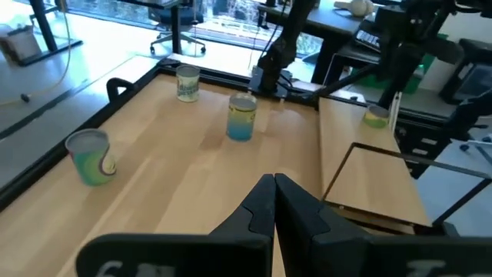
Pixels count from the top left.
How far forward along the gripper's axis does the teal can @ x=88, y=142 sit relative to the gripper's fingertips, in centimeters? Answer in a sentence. The forward distance from the fingertips along the gripper's axis to the teal can @ x=88, y=142 is 30.4 cm.
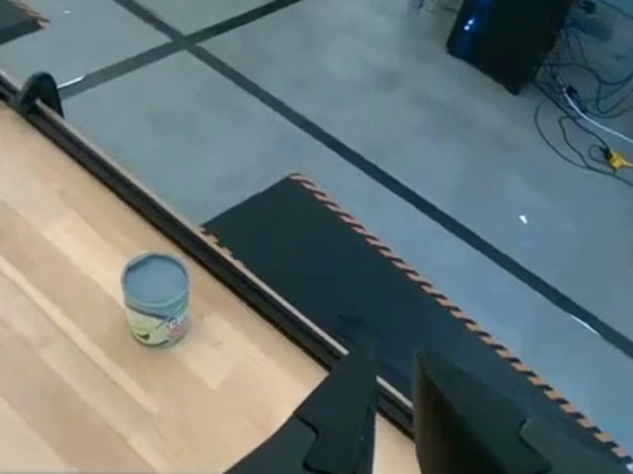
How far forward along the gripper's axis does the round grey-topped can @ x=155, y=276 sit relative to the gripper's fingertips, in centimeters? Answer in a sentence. The forward distance from the fingertips along the gripper's axis to the round grey-topped can @ x=155, y=276 is 38.4 cm.
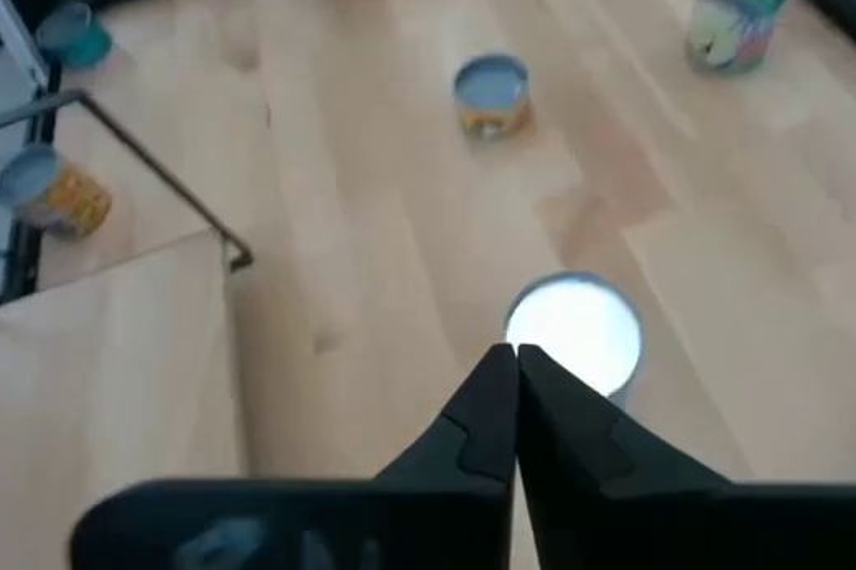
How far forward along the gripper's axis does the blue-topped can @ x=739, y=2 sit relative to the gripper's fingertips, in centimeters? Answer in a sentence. The forward distance from the fingertips along the gripper's axis to the blue-topped can @ x=739, y=2 is 32.6 cm.
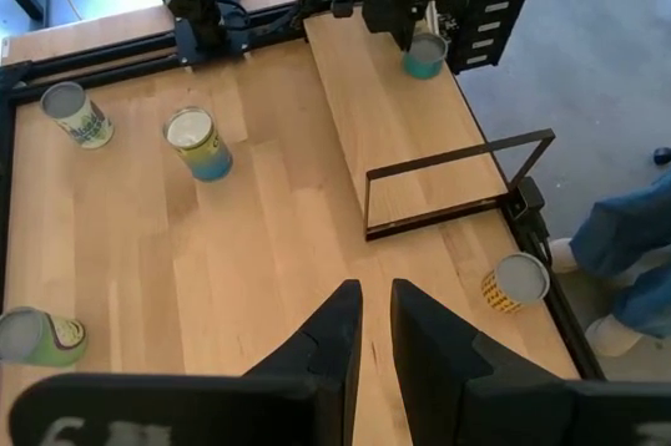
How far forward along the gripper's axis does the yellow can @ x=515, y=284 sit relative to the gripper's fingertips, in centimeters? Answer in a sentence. The forward distance from the fingertips along the gripper's axis to the yellow can @ x=515, y=284 is 33.4 cm.
